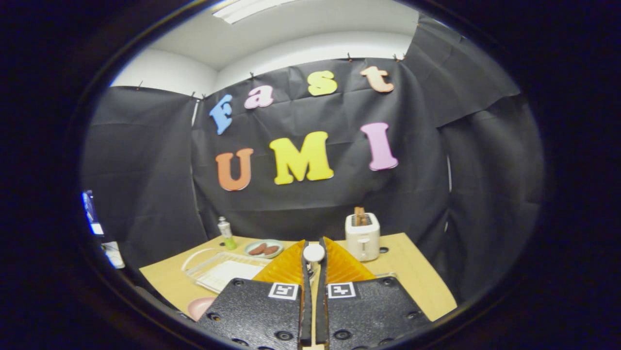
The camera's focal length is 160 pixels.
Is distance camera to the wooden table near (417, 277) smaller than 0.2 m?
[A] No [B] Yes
[A] No

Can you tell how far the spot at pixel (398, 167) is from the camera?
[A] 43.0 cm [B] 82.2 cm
[B] 82.2 cm

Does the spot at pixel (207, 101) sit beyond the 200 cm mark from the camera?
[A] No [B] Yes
[A] No

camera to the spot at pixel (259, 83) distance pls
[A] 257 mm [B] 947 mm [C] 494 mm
[B] 947 mm

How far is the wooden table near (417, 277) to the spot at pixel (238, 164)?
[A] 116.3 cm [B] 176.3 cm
[A] 116.3 cm

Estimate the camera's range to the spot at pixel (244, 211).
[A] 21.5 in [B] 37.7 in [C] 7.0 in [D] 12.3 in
[B] 37.7 in

